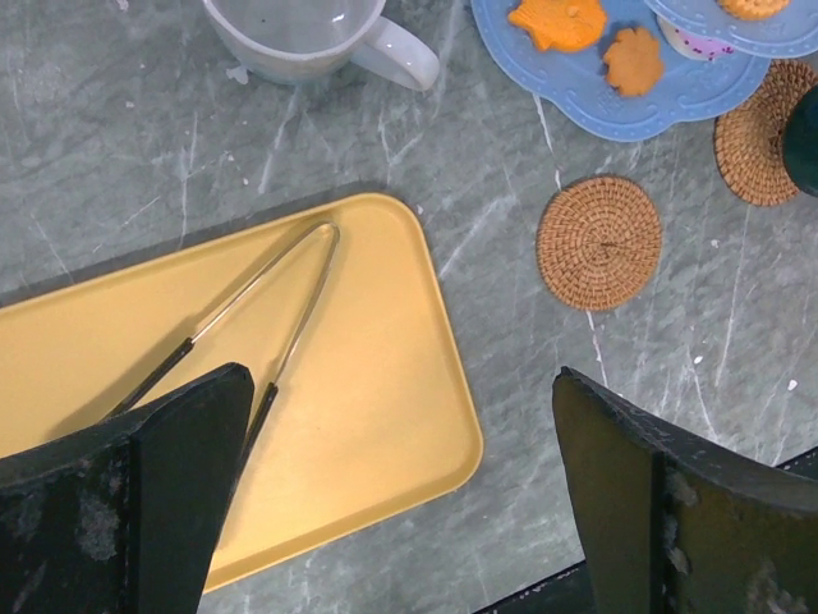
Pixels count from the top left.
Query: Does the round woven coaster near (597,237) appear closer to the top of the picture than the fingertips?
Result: Yes
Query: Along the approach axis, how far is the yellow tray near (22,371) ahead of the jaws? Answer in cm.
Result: Roughly 9.4 cm
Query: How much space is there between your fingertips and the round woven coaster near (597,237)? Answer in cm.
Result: Roughly 28.8 cm
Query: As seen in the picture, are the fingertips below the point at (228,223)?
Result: Yes
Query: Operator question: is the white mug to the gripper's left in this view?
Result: Yes
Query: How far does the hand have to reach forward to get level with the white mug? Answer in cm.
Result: Roughly 24.9 cm
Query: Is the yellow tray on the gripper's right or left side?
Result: Left
